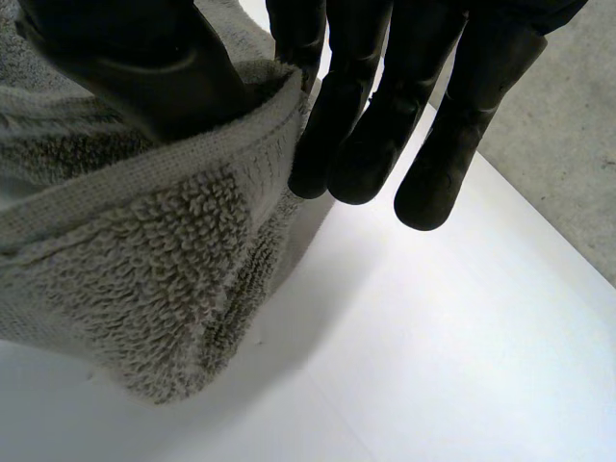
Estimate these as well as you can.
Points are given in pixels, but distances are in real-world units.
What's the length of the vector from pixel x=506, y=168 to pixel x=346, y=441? 0.528 m.
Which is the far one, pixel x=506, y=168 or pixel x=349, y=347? Pixel x=506, y=168.
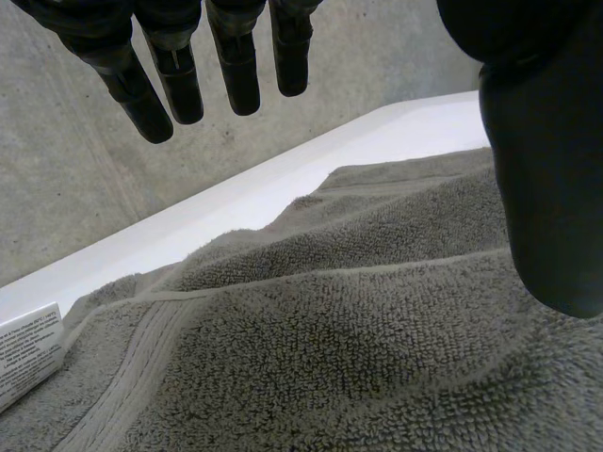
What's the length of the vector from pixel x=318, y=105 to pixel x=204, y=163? 0.294 m.
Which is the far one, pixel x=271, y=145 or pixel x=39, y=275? Pixel x=271, y=145.
